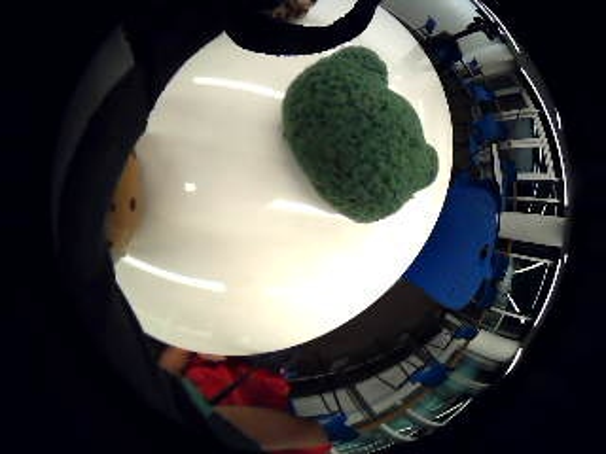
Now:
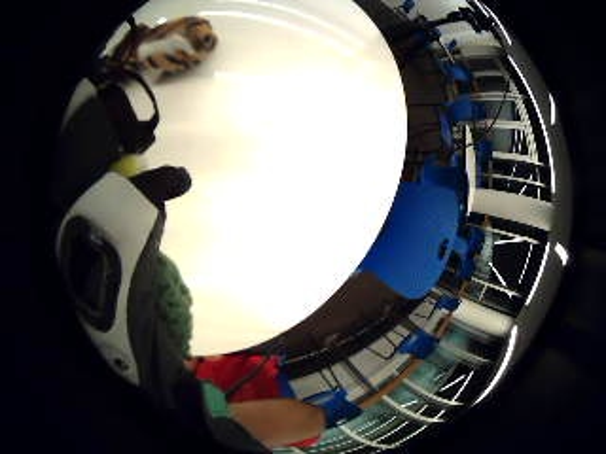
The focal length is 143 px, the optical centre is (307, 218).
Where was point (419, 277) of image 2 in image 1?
[465, 279]
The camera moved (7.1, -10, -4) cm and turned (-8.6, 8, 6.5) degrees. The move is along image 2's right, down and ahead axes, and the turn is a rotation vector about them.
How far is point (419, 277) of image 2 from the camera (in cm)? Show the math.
Match in image 1: (465, 279)
Lens distortion: too large to triangulate
Estimated depth ≈ 34.6 cm
